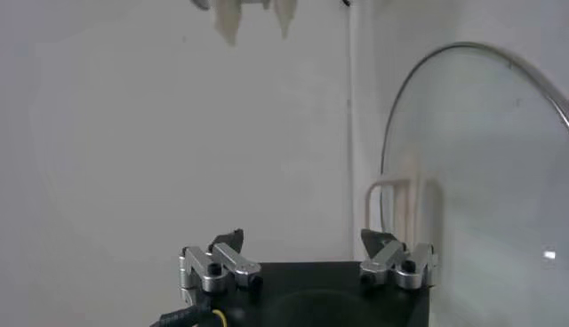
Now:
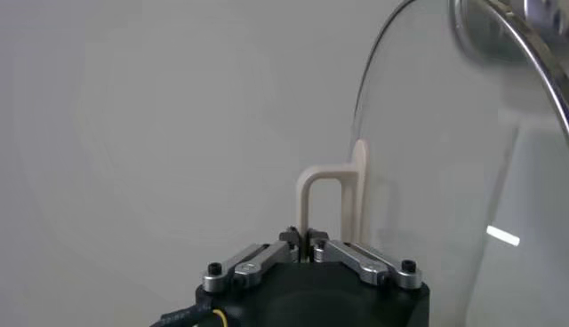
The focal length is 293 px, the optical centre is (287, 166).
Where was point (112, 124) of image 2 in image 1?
[7, 133]
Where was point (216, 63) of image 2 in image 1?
[90, 66]
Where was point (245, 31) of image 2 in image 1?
[110, 36]
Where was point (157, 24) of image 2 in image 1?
[34, 41]
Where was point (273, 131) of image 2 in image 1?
[149, 116]
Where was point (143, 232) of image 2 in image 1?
[51, 229]
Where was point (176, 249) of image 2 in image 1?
[84, 240]
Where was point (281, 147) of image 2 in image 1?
[159, 129]
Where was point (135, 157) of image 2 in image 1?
[33, 160]
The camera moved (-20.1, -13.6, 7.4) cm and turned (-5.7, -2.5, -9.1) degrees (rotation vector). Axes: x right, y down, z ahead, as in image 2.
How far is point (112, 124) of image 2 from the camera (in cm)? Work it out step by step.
In image 1: (7, 133)
Lens distortion: small
Without the rotation = (7, 133) rotated by (5.7, 2.5, 9.1) degrees = (35, 63)
Parallax in x = 35 - 112 = -77 px
Pixels from centre = 35 - 287 = -252 px
Depth = (focal length * move right - pixels from centre * move ahead) / parallax = (293 * (-20.1) - (-252) * 7.4) / (-77) = (-5889.3 - (-1864.8)) / (-77) = -4024.5 / (-77) = 52.3 cm
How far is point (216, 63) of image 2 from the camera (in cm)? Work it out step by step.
In image 1: (90, 66)
Lens distortion: small
Without the rotation = (90, 66) rotated by (5.7, 2.5, 9.1) degrees = (120, 6)
Parallax in x = 120 - 216 = -96 px
Pixels from centre = 120 - 287 = -167 px
Depth = (focal length * move right - pixels from centre * move ahead) / parallax = (293 * (-20.1) - (-167) * 7.4) / (-96) = (-5889.3 - (-1235.8)) / (-96) = -4653.5 / (-96) = 48.5 cm
